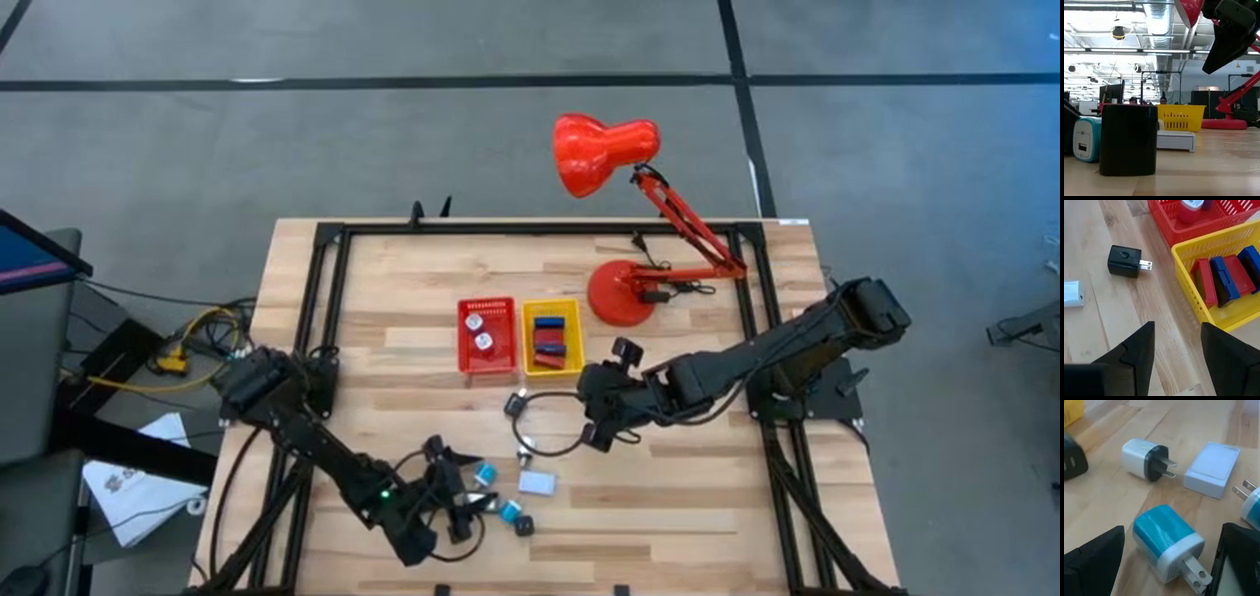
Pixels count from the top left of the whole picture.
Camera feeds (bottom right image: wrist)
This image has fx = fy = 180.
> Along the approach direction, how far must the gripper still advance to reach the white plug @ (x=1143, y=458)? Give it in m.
around 0.063 meters
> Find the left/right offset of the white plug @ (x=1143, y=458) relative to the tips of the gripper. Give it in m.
left: 0.026 meters
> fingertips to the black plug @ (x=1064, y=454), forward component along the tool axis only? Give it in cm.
around 6.9 centimeters
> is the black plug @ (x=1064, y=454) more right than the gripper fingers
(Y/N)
N
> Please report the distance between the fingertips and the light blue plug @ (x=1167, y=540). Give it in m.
around 0.012 meters
